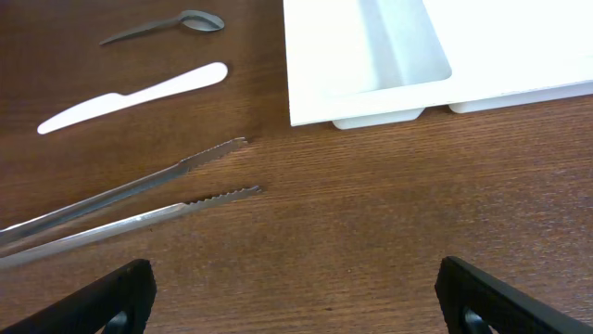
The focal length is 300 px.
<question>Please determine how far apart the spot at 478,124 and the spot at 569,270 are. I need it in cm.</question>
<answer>The direct distance between the spot at 478,124 and the spot at 569,270 works out to 9.4 cm.</answer>
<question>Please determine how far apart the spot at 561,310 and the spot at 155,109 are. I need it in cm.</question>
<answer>The direct distance between the spot at 561,310 and the spot at 155,109 works out to 29.6 cm.</answer>
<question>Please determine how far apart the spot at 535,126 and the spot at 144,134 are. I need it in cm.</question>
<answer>The direct distance between the spot at 535,126 and the spot at 144,134 works out to 28.0 cm.</answer>
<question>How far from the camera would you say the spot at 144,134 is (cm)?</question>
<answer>Along the camera's viewing axis, the spot at 144,134 is 24.1 cm out.</answer>
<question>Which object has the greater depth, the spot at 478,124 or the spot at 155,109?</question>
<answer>Of the spot at 478,124 and the spot at 155,109, the one sitting further away is the spot at 155,109.</answer>
